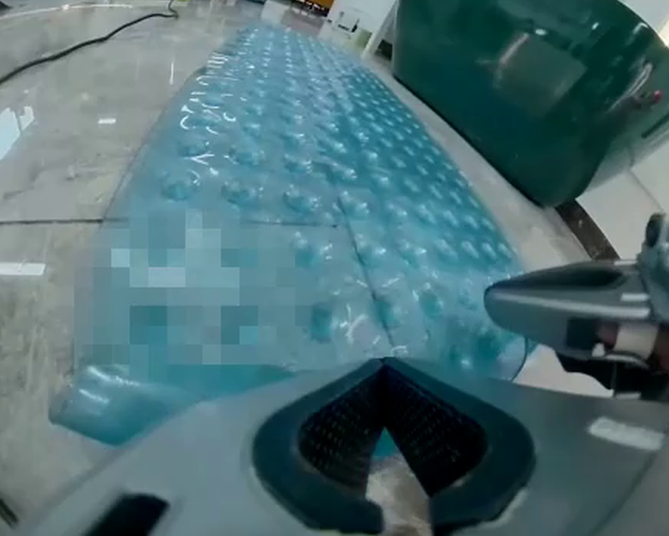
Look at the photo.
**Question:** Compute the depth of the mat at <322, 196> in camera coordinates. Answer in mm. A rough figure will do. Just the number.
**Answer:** 171

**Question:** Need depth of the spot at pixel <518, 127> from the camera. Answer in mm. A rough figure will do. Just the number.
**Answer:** 419

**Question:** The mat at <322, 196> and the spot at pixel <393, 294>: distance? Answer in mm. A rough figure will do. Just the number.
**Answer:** 88

